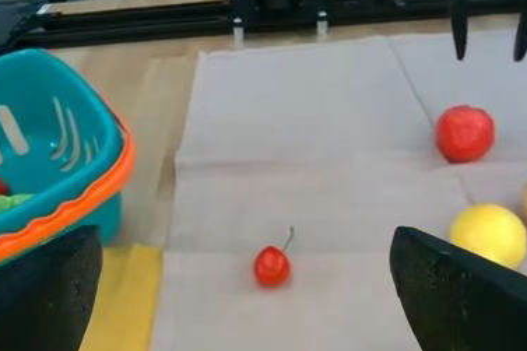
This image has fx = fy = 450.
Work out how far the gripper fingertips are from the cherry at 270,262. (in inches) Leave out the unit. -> 7.6
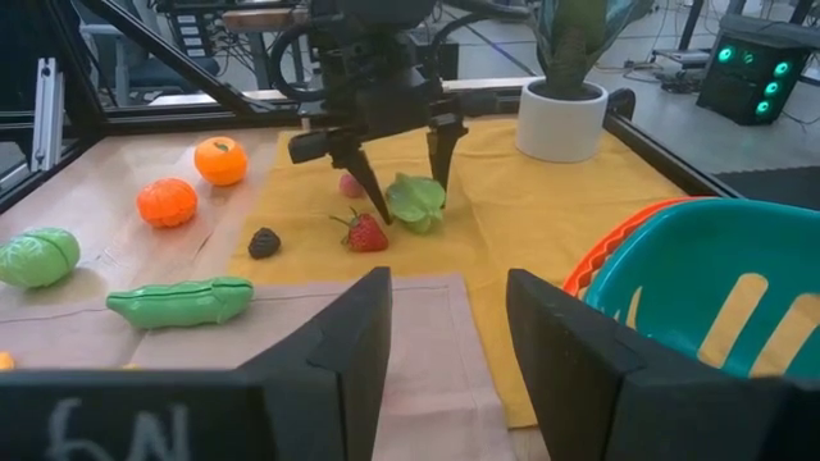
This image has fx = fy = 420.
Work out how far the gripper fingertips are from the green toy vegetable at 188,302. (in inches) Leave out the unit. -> 9.3
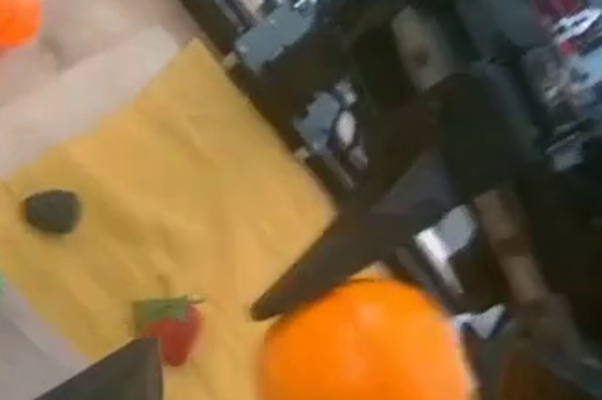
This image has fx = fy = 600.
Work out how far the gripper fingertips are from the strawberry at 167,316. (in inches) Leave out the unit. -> 8.7
